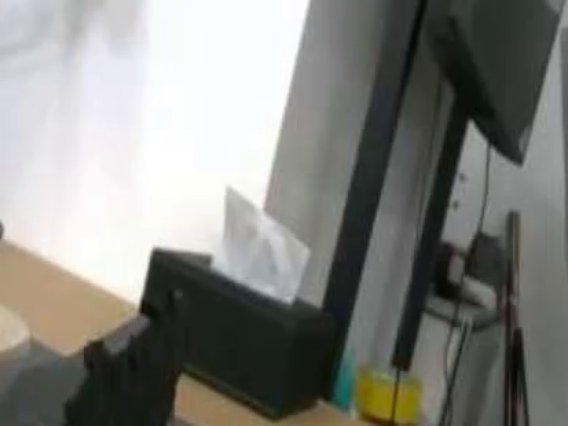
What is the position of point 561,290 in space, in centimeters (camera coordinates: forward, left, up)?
(289.4, -126.1, -25.8)

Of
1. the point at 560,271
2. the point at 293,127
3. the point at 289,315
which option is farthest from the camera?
the point at 560,271

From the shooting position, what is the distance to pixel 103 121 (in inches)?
43.28

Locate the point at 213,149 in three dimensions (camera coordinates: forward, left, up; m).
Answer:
(1.014, 0.094, 0.065)

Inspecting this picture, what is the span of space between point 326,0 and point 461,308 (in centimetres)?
128.6

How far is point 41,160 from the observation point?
1144 mm

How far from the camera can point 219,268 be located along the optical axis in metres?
0.871

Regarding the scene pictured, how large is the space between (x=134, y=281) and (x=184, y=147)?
0.167 meters

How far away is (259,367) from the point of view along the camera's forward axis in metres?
0.773

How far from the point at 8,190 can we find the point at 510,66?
2.782ft

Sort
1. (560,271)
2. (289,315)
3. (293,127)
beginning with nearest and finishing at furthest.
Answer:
(289,315), (293,127), (560,271)

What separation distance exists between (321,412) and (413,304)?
2.501 feet

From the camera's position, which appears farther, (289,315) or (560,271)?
(560,271)

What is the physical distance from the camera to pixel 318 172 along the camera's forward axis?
1093 mm

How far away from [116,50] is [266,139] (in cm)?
27.1

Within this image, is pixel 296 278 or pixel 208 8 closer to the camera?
pixel 296 278

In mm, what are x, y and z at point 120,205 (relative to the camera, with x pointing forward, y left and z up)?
(1075, 235, 4)

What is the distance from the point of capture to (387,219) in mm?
1280

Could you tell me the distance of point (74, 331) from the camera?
84.0 centimetres

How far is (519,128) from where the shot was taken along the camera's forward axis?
1.457m

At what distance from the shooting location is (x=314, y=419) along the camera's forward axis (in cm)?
81.4

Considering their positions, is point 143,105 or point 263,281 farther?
point 143,105

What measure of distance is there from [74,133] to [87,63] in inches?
3.22
